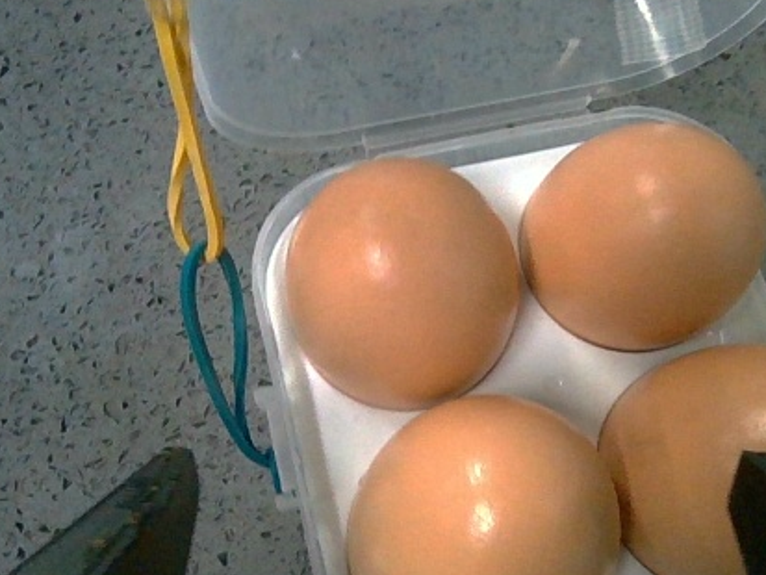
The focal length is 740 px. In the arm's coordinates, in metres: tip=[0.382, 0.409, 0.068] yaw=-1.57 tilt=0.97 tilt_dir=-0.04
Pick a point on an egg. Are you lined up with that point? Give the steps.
Egg: at (485, 512)
Where the gripper would land if lowered straight down: (445, 481)
Offset right in the picture ≈ 0.005 m
Offset up in the picture ≈ -0.004 m
Picture right, in the arm's axes = (cos(yaw), sin(yaw)) = (cos(-1.57), sin(-1.57)) = (0.001, -1.000)
Picture up, in the arm's axes = (-sin(yaw), cos(yaw)) = (1.000, 0.001)
Move = offset right × picture right + offset up × picture up = 0.005 × (0.001, -1.000) + (-0.004) × (1.000, 0.001) = (-0.004, -0.005) m
Goal = tip + move = (0.382, 0.409) + (-0.004, -0.005) = (0.378, 0.404) m
Length of the move = √((-0.004)² + (-0.005)²) = 0.006 m
Lined up (within 0.02 m)? 0.006 < 0.02, so yes
